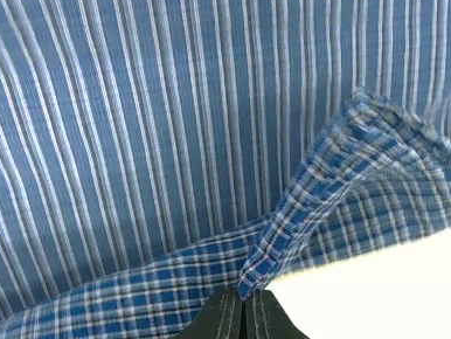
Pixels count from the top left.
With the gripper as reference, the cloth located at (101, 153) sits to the left.
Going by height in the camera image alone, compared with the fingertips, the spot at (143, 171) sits higher.
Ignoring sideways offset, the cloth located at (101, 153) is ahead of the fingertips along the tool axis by 3.6 cm.
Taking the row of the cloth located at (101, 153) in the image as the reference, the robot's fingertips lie below it.
